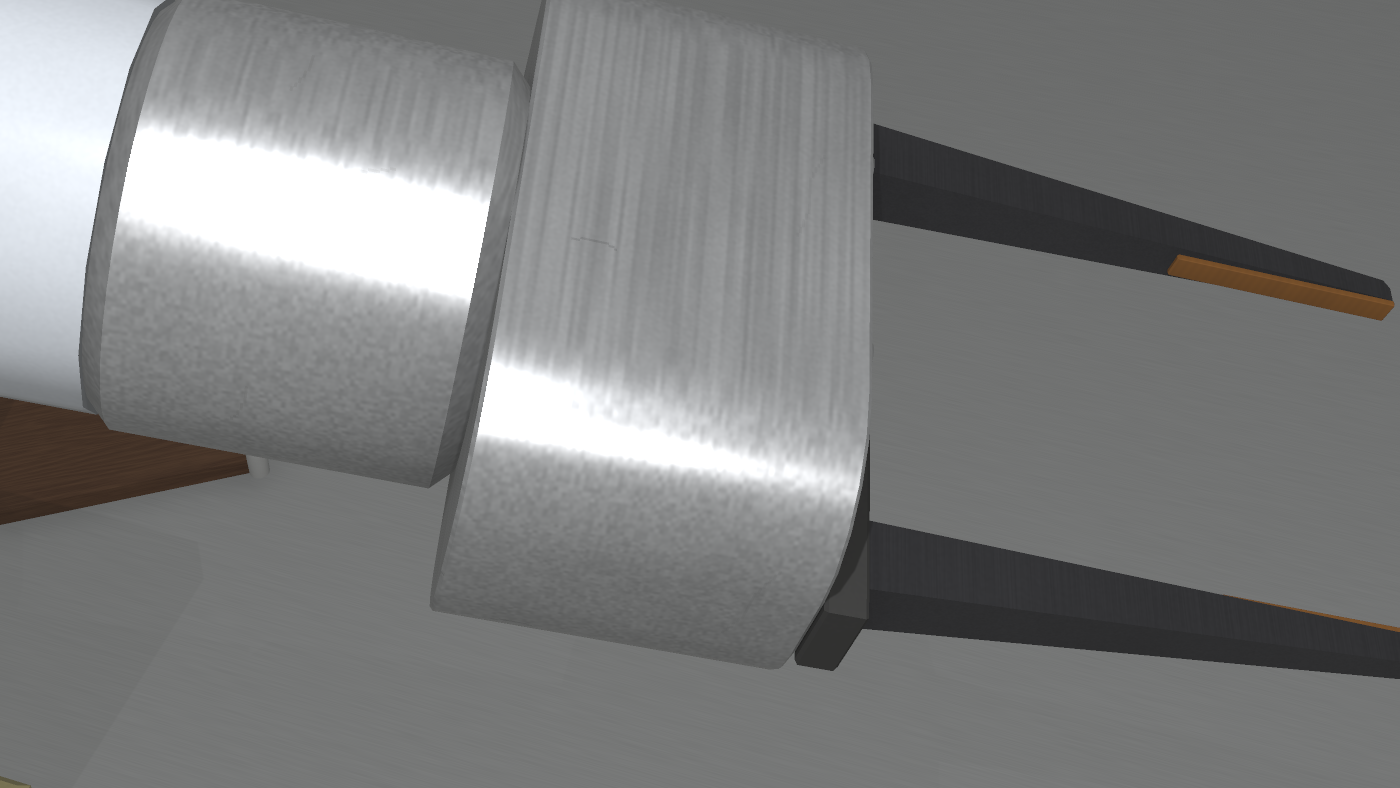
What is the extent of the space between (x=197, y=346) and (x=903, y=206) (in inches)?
4.53

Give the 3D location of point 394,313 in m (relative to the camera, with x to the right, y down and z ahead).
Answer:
(-0.038, -0.010, 0.230)

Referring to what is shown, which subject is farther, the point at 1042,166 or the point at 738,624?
the point at 1042,166

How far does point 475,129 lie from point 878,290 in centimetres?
159.6

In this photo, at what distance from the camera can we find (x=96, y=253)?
0.743 feet

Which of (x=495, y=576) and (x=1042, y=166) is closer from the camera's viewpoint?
(x=495, y=576)

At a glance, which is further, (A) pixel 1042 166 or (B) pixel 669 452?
(A) pixel 1042 166

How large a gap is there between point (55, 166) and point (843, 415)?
0.331 ft

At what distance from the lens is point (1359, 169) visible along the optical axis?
77.67 inches

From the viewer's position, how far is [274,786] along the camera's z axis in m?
1.410

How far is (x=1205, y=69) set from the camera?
2.088 meters

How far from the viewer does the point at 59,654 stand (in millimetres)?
1487

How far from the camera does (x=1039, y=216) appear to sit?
291mm

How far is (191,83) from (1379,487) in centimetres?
158.6

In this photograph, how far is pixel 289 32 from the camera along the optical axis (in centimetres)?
24.0

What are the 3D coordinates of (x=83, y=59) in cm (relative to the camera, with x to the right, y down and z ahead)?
(-7.6, -4.1, 22.8)

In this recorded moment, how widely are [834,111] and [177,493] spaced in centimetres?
143.4

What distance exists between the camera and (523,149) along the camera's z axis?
0.792 feet

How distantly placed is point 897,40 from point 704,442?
6.363 feet

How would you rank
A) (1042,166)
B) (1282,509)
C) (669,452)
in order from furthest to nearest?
1. (1042,166)
2. (1282,509)
3. (669,452)

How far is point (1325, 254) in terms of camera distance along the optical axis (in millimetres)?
1876

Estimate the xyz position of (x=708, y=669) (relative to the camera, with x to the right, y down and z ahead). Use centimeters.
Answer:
(0.7, 22.4, 149.8)

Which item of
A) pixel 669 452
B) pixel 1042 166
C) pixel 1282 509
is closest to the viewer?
pixel 669 452
